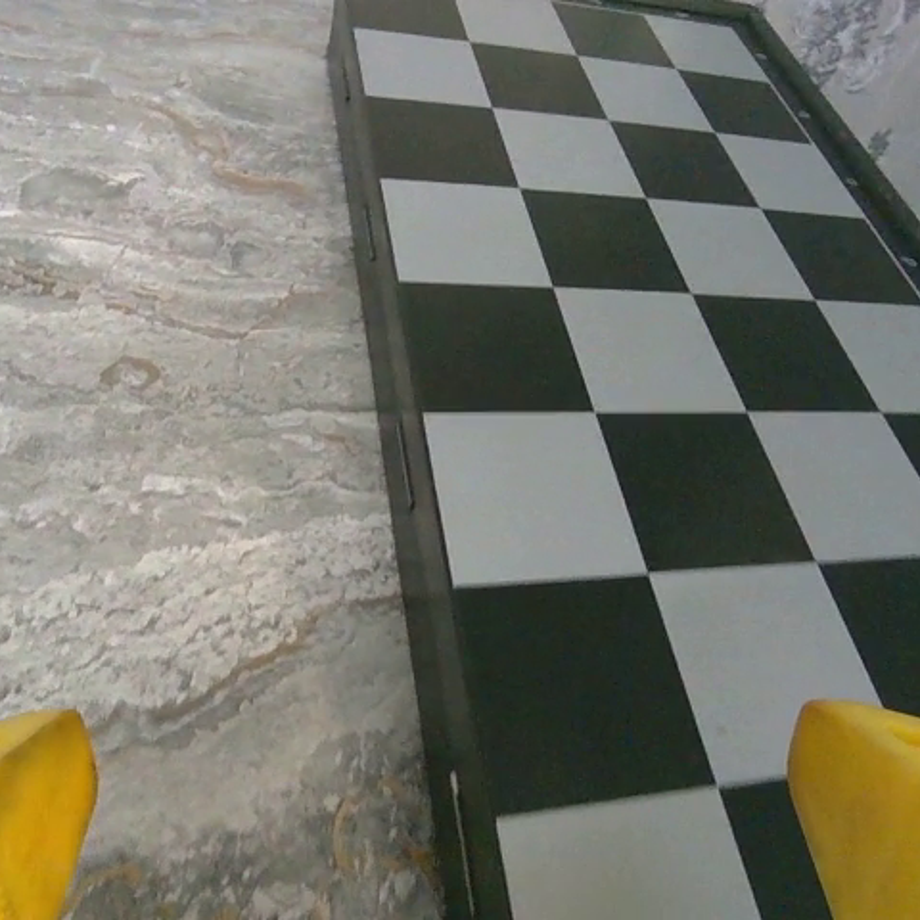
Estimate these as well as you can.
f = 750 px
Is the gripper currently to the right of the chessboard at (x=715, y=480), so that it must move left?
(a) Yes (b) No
b
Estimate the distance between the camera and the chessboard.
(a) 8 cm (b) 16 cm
b
